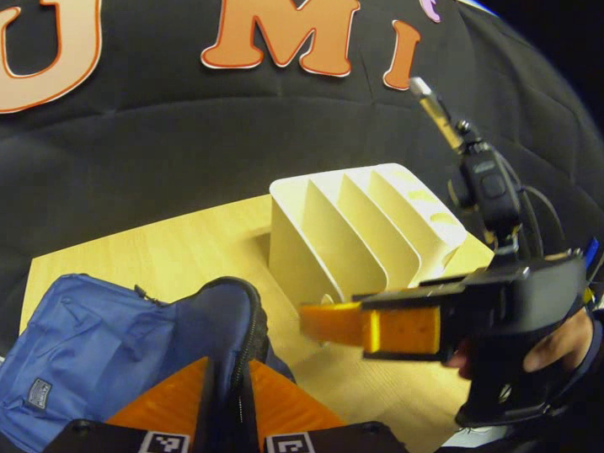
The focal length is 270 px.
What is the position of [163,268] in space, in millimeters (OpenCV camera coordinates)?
(-271, 92, 472)

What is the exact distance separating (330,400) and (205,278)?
1.093 feet

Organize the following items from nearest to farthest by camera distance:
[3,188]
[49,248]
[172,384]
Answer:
[172,384], [3,188], [49,248]

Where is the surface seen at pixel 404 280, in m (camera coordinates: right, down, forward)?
(0.184, 0.098, 0.438)

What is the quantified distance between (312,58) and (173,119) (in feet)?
1.107

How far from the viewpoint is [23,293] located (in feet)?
1.239

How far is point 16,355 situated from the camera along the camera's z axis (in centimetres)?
14.9

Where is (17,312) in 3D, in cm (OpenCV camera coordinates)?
(-69.3, 23.7, 35.0)

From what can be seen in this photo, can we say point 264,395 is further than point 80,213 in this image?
No

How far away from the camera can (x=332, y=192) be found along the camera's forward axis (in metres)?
0.523

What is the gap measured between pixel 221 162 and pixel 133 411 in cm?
57.3

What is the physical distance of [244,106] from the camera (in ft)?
1.617

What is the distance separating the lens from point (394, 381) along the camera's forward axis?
355 millimetres

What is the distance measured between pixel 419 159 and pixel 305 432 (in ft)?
3.469

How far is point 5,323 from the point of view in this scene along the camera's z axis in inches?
12.29

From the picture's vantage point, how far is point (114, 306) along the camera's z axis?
0.271m

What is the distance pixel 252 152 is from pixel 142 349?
19.93 inches

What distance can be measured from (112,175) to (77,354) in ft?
1.291

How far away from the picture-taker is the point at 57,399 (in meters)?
0.141

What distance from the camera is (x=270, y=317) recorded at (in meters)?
0.428

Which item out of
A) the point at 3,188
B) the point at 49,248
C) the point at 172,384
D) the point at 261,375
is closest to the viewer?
the point at 172,384

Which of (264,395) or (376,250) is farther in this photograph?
(376,250)

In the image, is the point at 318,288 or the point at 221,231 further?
the point at 221,231
